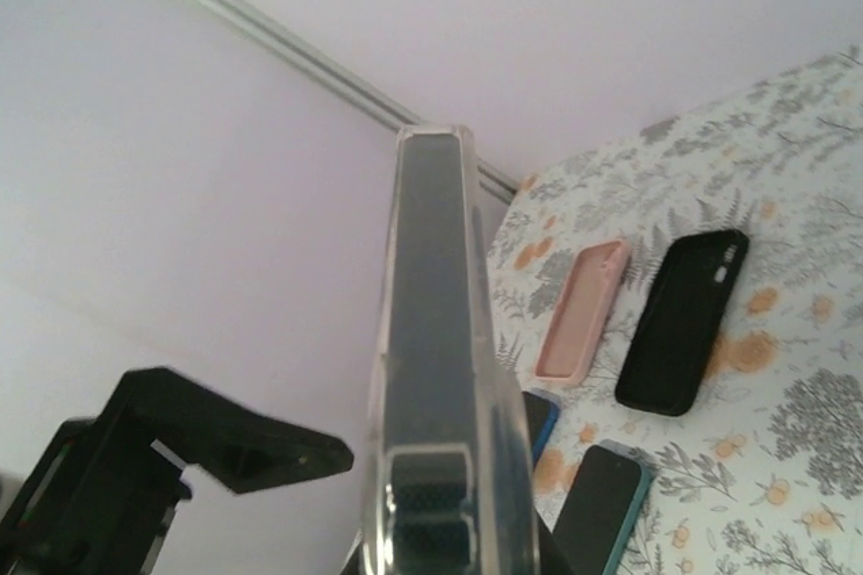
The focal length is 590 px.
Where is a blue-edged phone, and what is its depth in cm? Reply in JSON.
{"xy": [540, 407], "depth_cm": 55.5}
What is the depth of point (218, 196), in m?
0.787
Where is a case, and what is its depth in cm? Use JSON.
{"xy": [600, 264], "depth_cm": 59.3}
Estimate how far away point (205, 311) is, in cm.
78.4
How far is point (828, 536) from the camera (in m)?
0.296
